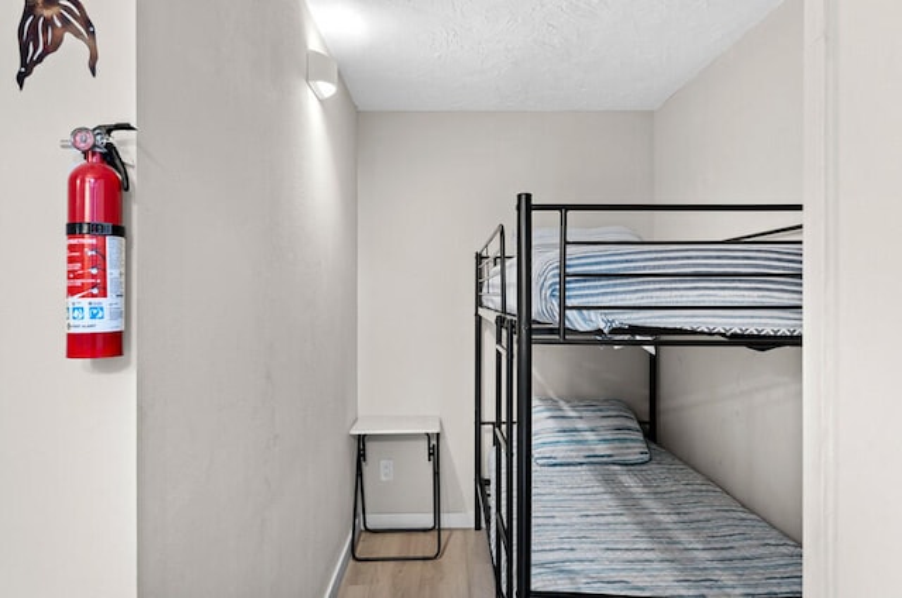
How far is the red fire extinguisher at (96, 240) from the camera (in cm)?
93.8
